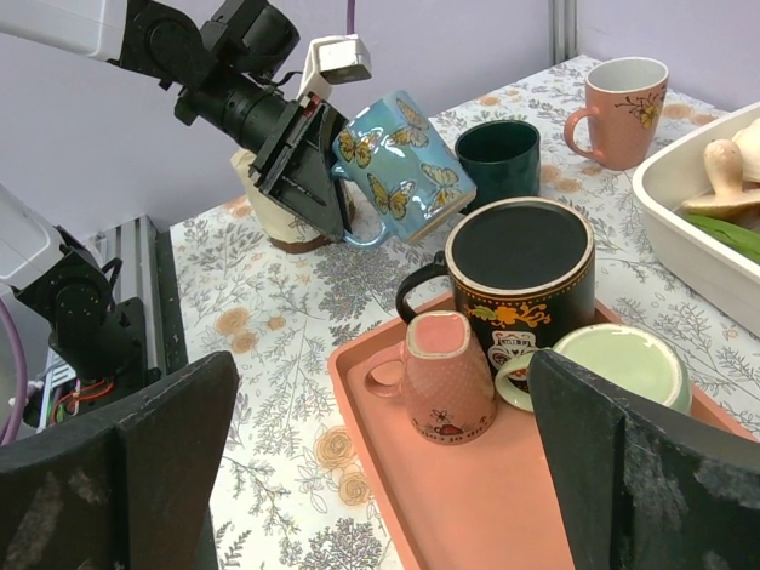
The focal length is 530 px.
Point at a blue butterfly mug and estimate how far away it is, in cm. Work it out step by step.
Location: (395, 157)
Edge pixels: (347, 126), (427, 234)
Span in the image = √((427 - 347)² + (234 - 126)²) = 134 px
Actual span ≈ 11.4 cm
Depth = focal length · actual span / span in the image = 530 · 11.4 / 134 = 45.1 cm
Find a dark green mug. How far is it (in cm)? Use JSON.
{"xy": [498, 146], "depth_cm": 58.1}
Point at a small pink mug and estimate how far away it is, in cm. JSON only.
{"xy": [445, 385], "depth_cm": 35.0}
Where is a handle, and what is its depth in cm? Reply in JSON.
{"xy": [434, 269], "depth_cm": 40.0}
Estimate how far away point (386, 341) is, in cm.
46.7
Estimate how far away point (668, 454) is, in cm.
7.7
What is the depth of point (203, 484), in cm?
12.2
